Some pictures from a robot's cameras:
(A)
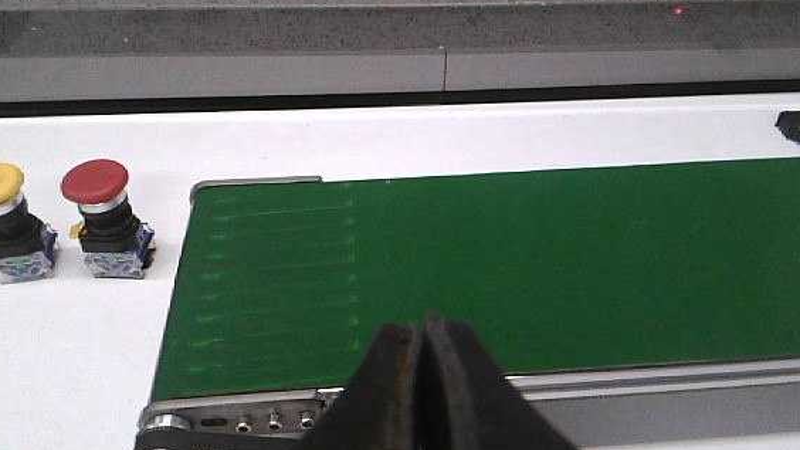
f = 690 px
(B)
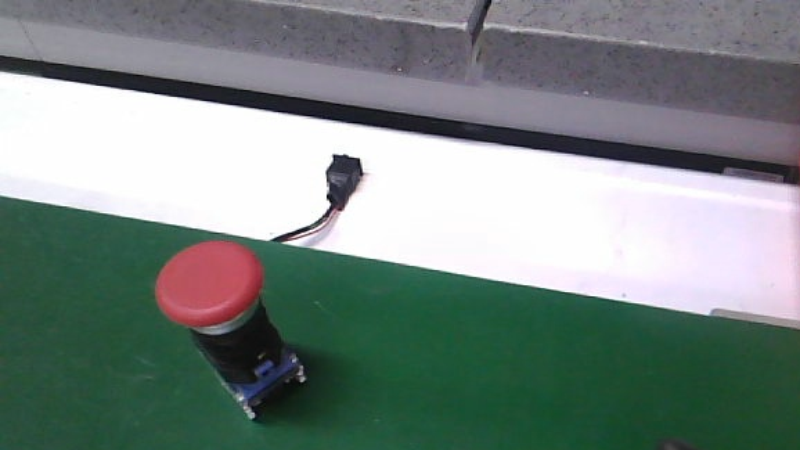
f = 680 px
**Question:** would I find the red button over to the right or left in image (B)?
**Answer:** left

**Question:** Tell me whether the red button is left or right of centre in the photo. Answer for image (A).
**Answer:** left

